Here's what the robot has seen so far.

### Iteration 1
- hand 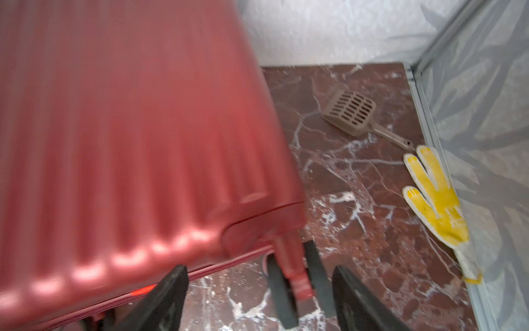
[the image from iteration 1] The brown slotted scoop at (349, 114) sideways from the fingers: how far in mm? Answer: right: 197 mm

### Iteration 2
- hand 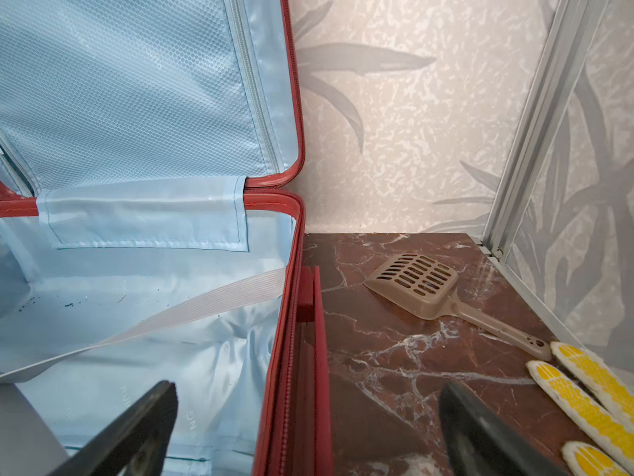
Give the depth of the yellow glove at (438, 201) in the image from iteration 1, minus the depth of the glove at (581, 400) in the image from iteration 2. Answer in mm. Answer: 129 mm
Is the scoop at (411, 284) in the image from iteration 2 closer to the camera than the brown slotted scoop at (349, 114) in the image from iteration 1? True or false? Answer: true
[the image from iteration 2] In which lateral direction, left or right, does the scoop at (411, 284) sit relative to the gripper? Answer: right
